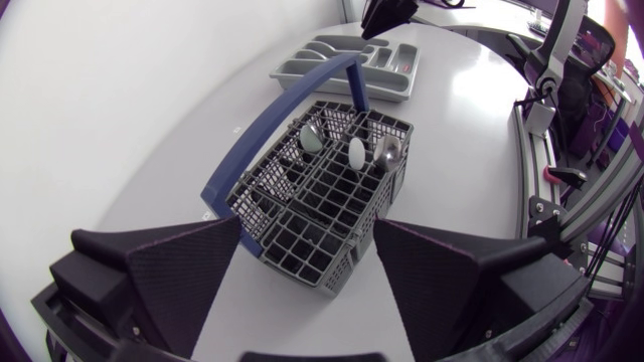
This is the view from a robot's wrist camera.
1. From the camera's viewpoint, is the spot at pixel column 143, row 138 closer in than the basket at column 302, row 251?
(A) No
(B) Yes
(A)
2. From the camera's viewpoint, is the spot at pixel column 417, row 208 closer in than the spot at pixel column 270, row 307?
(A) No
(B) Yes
(A)
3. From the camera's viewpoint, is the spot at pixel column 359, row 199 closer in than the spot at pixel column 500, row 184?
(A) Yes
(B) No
(A)
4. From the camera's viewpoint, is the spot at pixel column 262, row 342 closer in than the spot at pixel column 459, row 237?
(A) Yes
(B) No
(B)
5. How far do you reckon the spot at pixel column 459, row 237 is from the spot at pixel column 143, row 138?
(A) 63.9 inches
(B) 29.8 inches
(B)
